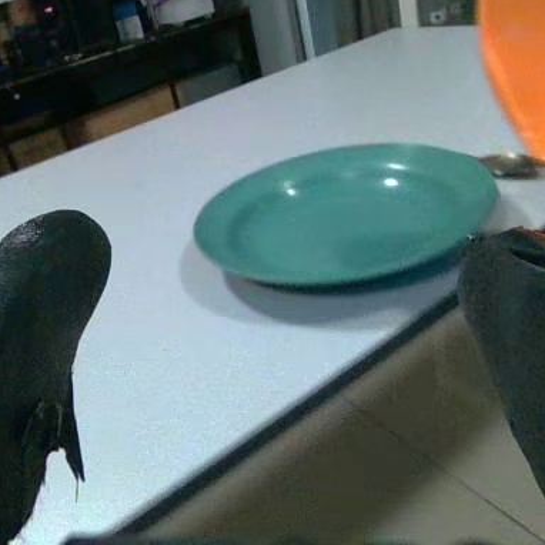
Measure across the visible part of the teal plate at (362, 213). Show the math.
Real size ≈ 21.2 cm
Edges: (196, 240), (497, 192)
Size in the image = √((497 − 196)² + (240 − 192)²) = 305 px
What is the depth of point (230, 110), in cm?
86.0
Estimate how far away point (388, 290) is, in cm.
35.3
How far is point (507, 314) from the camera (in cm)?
8.5
